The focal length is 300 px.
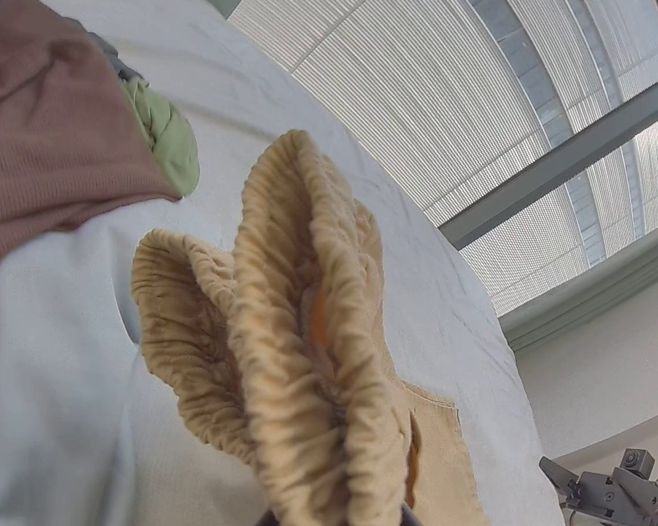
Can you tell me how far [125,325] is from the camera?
0.139 metres

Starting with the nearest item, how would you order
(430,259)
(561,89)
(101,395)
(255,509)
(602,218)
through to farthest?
(101,395)
(255,509)
(430,259)
(561,89)
(602,218)

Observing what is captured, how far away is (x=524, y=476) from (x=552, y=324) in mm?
1464

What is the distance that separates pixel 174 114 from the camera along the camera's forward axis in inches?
9.74

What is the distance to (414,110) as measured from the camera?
1146 mm

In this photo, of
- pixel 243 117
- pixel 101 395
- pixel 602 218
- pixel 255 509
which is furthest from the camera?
pixel 602 218

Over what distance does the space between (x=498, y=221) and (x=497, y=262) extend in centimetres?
29.0

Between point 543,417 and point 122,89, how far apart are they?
2272mm

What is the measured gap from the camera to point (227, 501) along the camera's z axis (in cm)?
13.9

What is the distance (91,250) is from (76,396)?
73mm

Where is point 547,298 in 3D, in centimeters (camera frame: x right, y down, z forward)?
(130.2, 16.6, 154.1)

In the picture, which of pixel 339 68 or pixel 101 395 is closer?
pixel 101 395

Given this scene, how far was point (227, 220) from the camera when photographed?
0.966 feet

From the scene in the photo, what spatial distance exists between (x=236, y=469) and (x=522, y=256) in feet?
5.888

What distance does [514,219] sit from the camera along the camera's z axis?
1374 millimetres

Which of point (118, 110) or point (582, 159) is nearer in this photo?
point (118, 110)

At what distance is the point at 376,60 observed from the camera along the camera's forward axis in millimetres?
1028

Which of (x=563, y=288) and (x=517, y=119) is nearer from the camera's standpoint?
(x=517, y=119)

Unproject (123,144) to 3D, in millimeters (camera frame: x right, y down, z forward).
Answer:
(-143, -88, 185)

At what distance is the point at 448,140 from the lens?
122.3cm

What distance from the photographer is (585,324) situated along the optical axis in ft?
5.174

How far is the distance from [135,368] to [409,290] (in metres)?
0.484

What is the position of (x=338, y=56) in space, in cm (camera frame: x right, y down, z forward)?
(3.4, -76.0, 101.8)
